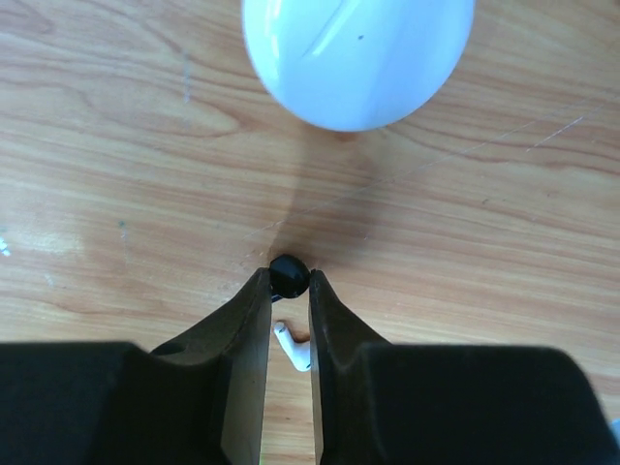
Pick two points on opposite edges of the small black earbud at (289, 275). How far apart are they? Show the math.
Actual size ≈ 1.9 cm
Opposite edges: (287, 253), (292, 299)
Size in pixels = √((292 - 287)² + (299 - 253)²) = 46 px
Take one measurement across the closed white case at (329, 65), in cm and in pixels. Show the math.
Actual size ≈ 4.4 cm
Opposite edges: (253, 65), (454, 65)
Size in pixels = 454 - 253 = 201 px
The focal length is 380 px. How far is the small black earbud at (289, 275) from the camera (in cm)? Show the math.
Distance = focal length × actual size / size in pixels = 380 × 1.9 / 46 = 15.7 cm
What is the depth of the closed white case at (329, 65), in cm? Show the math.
Distance = focal length × actual size / size in pixels = 380 × 4.4 / 201 = 8.3 cm
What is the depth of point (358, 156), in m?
0.12
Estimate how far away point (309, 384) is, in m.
0.23
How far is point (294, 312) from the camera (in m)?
0.18
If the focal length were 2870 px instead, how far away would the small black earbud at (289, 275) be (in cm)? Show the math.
Distance = focal length × actual size / size in pixels = 2870 × 1.9 / 46 = 118.5 cm
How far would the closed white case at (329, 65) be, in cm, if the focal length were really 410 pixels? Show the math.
Distance = focal length × actual size / size in pixels = 410 × 4.4 / 201 = 9.0 cm
